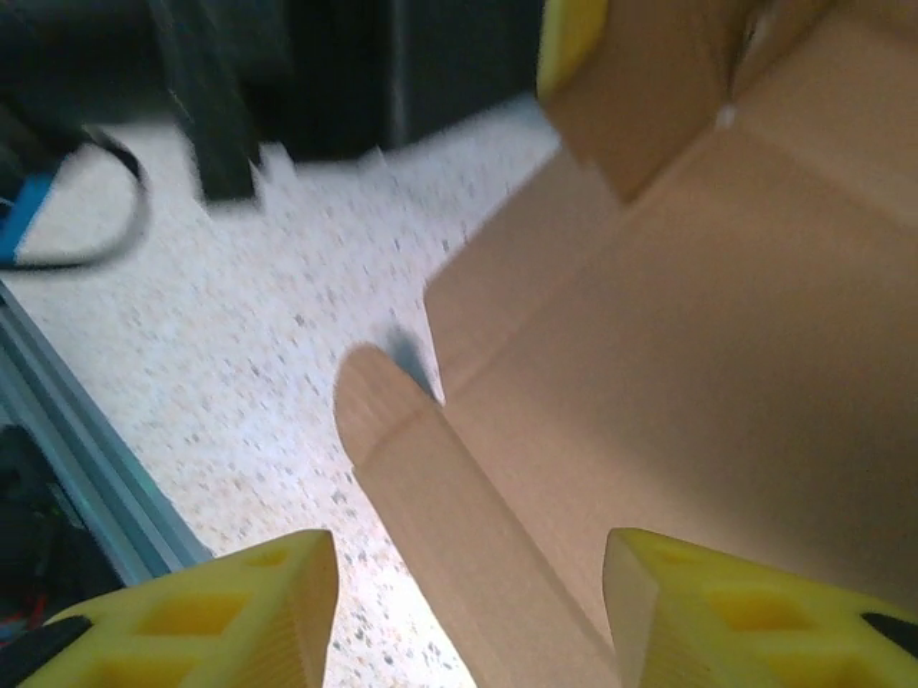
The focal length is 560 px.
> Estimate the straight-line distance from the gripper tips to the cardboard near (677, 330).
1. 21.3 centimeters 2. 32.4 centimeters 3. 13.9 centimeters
3
